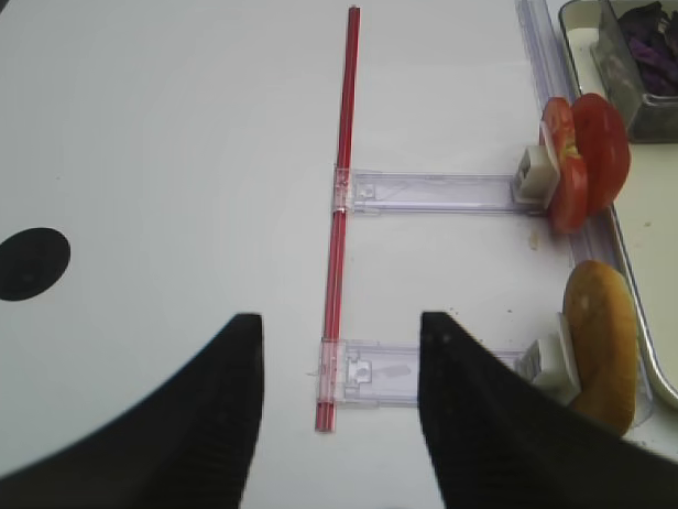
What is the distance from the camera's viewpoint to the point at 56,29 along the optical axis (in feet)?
1.743

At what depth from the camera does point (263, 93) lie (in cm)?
46.9

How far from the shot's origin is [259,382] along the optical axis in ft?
0.378

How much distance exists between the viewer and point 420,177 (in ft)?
1.351

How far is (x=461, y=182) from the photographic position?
0.408 metres

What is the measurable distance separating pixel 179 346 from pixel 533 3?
0.446 metres

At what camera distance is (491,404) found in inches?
3.13

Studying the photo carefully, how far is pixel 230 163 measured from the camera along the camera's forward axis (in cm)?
42.9

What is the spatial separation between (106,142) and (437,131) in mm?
275

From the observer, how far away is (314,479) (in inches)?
12.16

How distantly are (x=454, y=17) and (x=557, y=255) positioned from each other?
0.267 m

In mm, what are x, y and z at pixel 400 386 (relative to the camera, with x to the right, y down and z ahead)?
(37, 79, 332)

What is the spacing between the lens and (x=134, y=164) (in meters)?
0.434

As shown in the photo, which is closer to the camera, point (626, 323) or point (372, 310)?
point (626, 323)

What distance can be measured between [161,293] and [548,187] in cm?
27.4

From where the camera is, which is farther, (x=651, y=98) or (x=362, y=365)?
(x=651, y=98)

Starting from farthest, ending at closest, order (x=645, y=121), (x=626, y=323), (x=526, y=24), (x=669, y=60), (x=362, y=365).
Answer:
(x=526, y=24)
(x=669, y=60)
(x=645, y=121)
(x=362, y=365)
(x=626, y=323)

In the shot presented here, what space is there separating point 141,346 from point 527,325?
24.8cm

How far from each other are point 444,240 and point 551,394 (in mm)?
123

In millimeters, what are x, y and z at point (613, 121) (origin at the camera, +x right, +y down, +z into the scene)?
(170, -82, 334)

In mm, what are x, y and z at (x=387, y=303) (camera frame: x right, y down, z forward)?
(33, 32, 360)

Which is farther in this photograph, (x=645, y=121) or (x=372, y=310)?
(x=645, y=121)

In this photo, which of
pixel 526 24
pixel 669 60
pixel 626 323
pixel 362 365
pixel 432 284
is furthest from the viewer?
pixel 526 24
